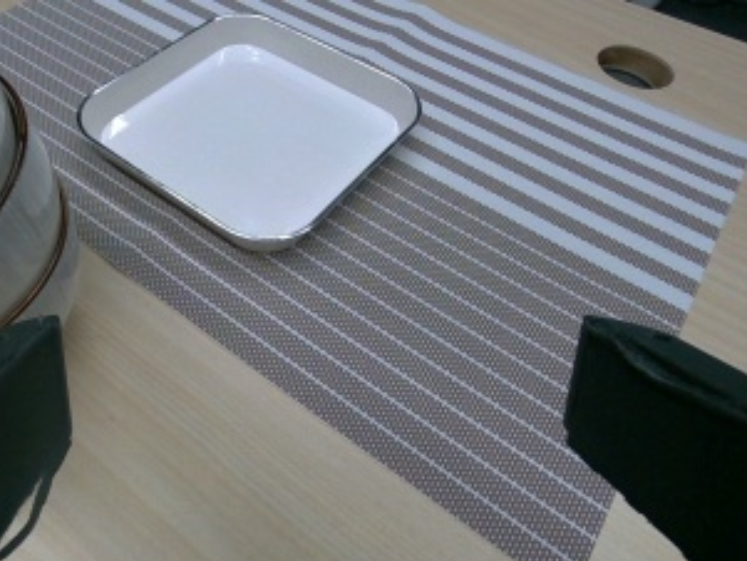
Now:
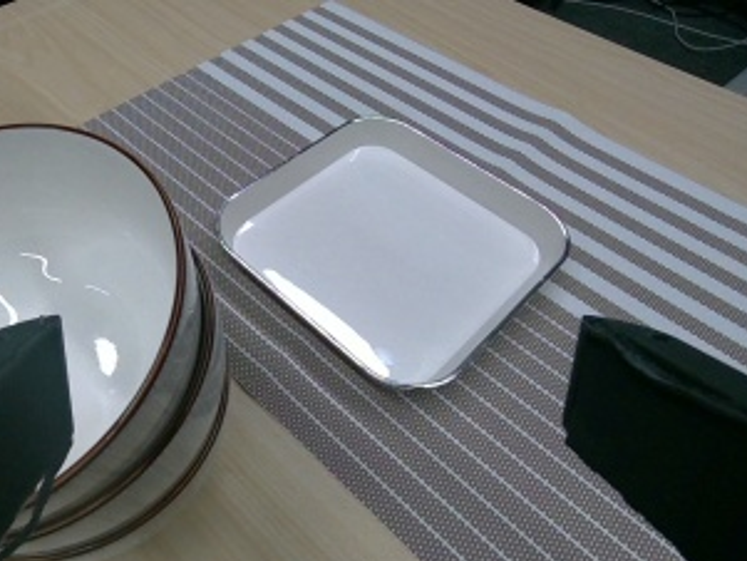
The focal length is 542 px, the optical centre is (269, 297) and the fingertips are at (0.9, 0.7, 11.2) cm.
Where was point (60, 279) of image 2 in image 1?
out of view
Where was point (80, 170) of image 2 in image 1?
out of view
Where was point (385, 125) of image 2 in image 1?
[247, 22]
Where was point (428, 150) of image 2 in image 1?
[289, 41]
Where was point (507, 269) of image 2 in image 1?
[365, 140]
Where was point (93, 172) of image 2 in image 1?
out of view
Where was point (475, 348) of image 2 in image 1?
[328, 206]
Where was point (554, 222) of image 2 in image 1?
[409, 97]
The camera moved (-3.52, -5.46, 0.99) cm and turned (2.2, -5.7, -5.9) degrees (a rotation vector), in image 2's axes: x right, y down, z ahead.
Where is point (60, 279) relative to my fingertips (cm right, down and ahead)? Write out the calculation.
Match in image 1: out of view, so can't triangulate
Depth by eye ≈ 20.0 cm
Right of the camera = (x − centre x) × depth / focal length = (60 − 269) × 20.0 / 542 = -7.7 cm
Down from the camera = (y − centre y) × depth / focal length = (279 − 297) × 20.0 / 542 = -0.7 cm
Offset = (right, down, depth) − fingertips = (-7.7, -0.7, 20.0) − (0.9, 0.7, 11.2) = (-8.6, -1.4, 8.8) cm
Between the fingers? no
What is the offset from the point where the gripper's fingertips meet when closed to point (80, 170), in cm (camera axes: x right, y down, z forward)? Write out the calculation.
Match in image 1: out of view, so can't triangulate
Depth by eye ≈ 17.3 cm
Right of the camera = (x − centre x) × depth / focal length = (80 − 269) × 17.3 / 542 = -6.0 cm
Down from the camera = (y − centre y) × depth / focal length = (170 − 297) × 17.3 / 542 = -4.1 cm
Offset = (right, down, depth) − fingertips = (-6.0, -4.1, 17.3) − (0.9, 0.7, 11.2) = (-6.9, -4.8, 6.1) cm
Between the fingers? no
